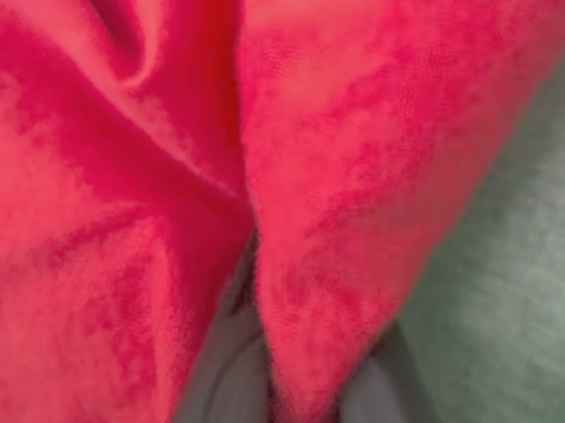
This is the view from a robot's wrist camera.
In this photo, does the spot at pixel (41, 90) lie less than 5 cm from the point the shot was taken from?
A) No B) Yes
A)
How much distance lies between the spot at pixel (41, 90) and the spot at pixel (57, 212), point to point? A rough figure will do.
2 cm
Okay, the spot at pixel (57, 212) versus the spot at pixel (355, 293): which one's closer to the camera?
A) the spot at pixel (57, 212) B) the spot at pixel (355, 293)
B)
